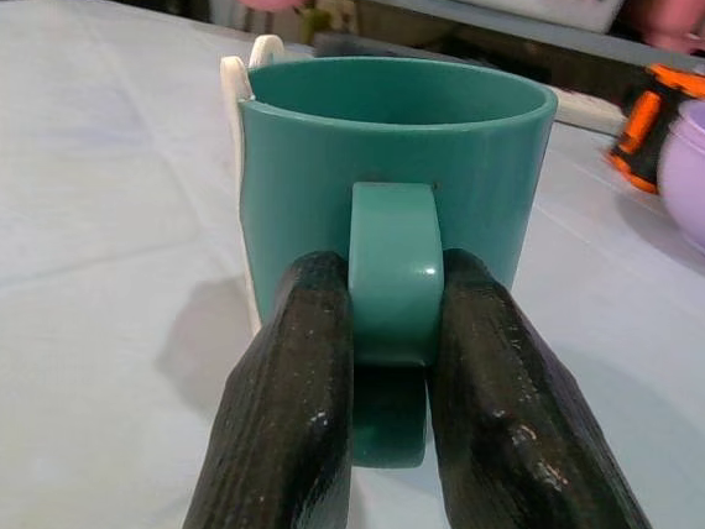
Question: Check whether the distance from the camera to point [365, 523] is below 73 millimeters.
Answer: Nope.

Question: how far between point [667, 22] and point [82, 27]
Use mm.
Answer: 614 millimeters.

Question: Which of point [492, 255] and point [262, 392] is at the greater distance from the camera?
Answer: Point [492, 255].

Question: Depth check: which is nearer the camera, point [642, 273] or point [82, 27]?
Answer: Point [642, 273].

